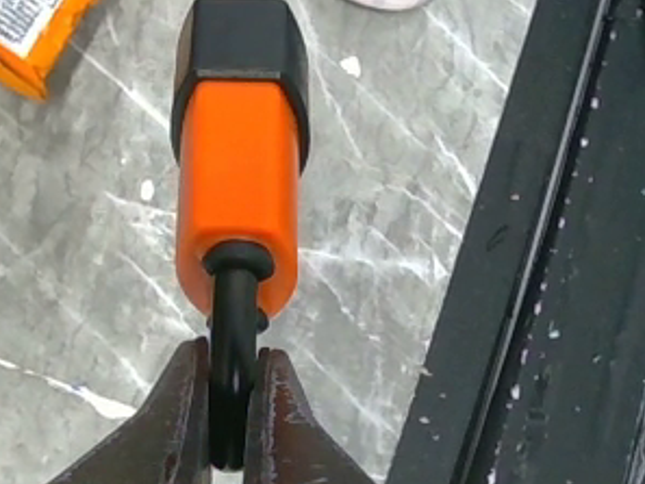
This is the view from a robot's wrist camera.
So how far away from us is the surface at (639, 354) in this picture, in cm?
38.5 centimeters

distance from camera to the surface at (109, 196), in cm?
33.9 centimeters

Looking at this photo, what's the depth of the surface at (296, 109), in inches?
5.4 inches

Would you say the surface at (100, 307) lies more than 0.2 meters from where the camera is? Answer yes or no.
Yes

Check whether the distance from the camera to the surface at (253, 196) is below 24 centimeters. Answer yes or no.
Yes

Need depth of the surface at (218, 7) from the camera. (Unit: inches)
5.4 inches

